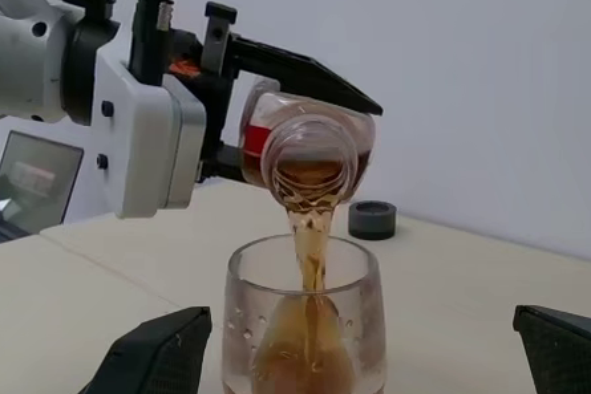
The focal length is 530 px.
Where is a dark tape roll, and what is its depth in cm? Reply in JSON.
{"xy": [371, 219], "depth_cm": 68.4}
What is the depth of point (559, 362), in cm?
8.8
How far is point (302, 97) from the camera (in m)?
0.217
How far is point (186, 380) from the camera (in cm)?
8.7
